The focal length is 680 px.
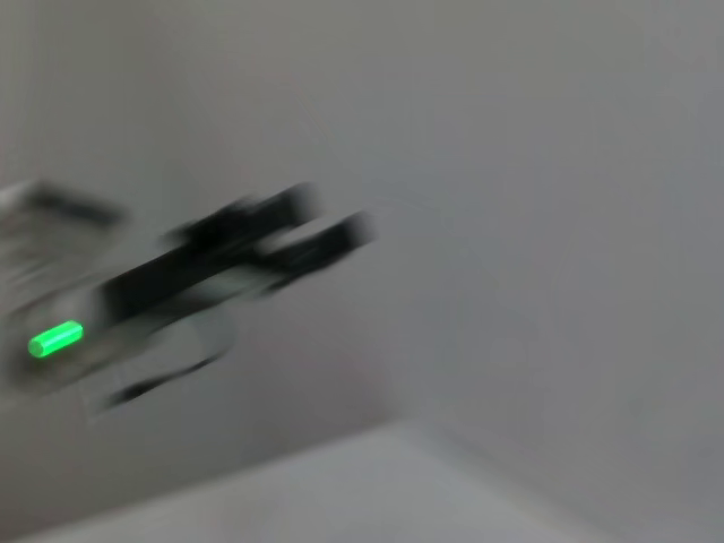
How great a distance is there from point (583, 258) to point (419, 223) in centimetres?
21.2

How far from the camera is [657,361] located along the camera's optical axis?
0.463 metres

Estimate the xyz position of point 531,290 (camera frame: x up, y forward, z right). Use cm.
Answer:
(-1.4, 56.6, 13.3)

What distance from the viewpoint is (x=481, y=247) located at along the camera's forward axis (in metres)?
0.608

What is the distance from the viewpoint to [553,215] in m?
0.517

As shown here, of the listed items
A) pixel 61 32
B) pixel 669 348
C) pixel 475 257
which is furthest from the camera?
pixel 61 32

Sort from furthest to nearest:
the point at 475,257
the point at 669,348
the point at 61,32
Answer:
the point at 61,32
the point at 475,257
the point at 669,348

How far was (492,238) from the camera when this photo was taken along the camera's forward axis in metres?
0.590

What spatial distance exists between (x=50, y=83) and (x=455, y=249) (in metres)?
0.632

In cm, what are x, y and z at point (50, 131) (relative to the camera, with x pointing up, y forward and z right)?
(19.4, 94.9, -43.8)

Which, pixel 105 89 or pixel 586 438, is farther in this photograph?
pixel 105 89

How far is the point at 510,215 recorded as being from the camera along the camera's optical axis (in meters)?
0.561

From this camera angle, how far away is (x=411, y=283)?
0.722m

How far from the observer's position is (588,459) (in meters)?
0.565

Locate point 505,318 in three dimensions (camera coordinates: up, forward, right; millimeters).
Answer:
(-40, 608, 120)

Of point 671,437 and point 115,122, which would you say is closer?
point 671,437

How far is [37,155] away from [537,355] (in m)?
0.749

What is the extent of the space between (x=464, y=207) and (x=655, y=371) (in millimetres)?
221

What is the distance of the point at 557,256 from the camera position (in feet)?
1.726

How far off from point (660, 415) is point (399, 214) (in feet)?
1.062

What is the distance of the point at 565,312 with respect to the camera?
53.6 cm

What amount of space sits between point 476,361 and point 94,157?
2.003ft

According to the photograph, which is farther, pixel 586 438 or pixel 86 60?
pixel 86 60
